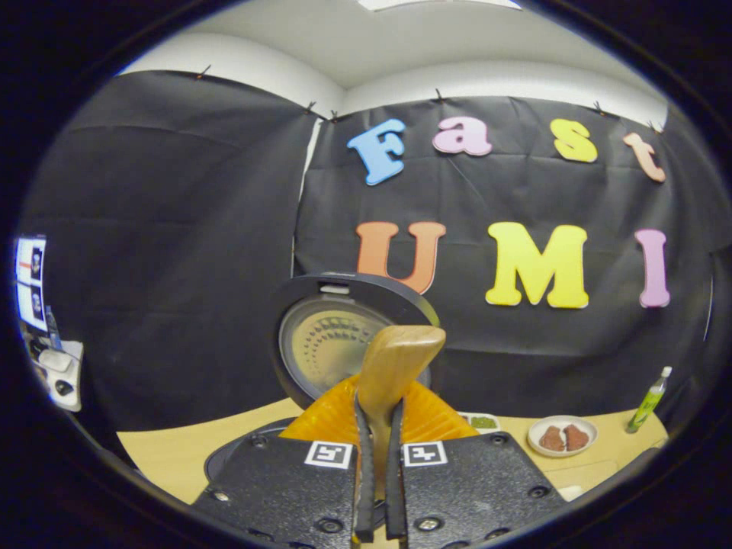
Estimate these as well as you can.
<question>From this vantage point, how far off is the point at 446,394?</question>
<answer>67 centimetres</answer>
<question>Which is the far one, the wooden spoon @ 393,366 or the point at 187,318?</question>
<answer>the point at 187,318</answer>
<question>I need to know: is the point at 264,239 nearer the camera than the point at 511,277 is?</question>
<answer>no</answer>
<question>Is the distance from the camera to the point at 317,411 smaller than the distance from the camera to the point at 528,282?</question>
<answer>yes</answer>
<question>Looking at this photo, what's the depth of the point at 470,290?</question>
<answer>72 centimetres</answer>
